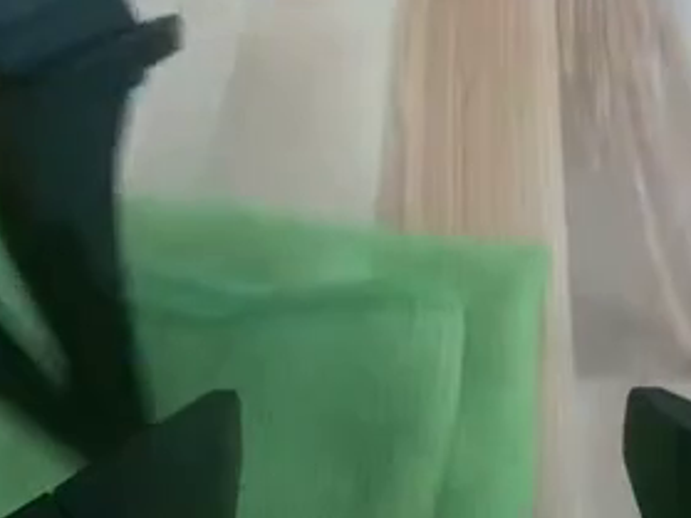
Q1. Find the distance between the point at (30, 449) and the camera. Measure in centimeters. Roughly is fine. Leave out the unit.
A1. 17

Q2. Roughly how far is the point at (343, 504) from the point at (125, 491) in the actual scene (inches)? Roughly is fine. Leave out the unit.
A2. 4

